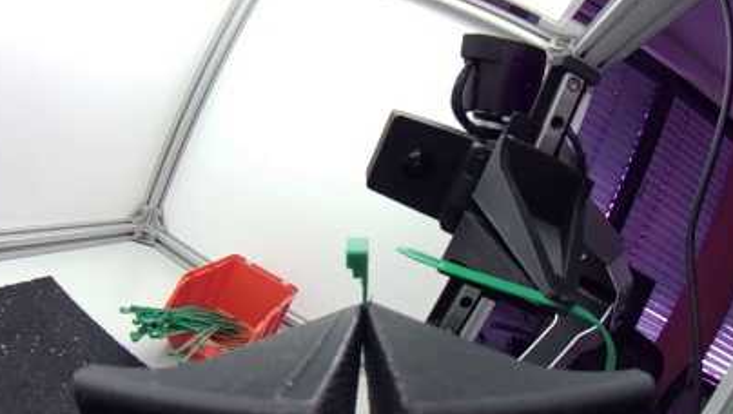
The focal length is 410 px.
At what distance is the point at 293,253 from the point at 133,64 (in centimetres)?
50.4

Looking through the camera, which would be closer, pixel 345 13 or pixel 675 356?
pixel 345 13

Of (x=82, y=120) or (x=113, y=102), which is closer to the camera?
(x=82, y=120)

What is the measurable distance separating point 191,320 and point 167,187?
0.45 meters

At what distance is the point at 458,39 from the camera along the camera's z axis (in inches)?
30.44

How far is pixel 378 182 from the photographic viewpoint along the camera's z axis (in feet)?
0.70

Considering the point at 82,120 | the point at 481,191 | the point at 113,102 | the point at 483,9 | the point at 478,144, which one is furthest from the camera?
the point at 483,9

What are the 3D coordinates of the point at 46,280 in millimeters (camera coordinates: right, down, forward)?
(-502, 117, 496)

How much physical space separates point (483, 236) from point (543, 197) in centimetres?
3.4

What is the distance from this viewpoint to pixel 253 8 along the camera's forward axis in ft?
2.76

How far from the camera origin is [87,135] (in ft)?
2.06

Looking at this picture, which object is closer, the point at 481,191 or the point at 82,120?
the point at 481,191

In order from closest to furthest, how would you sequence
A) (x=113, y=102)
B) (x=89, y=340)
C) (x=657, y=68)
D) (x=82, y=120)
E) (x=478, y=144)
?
(x=478, y=144) → (x=89, y=340) → (x=82, y=120) → (x=113, y=102) → (x=657, y=68)

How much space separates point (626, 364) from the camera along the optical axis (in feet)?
3.52

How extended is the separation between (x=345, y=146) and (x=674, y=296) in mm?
2633

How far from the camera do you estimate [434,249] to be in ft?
2.63

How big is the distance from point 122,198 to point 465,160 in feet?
2.76

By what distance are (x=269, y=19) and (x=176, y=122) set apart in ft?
1.03

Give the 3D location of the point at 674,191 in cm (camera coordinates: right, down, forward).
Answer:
(202.6, -9.4, 216.1)

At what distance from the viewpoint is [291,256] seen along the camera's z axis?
2.791 feet

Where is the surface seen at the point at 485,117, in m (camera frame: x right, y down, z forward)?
(0.077, -0.058, 0.255)

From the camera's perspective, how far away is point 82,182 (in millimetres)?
662

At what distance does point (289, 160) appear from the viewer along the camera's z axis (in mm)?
842
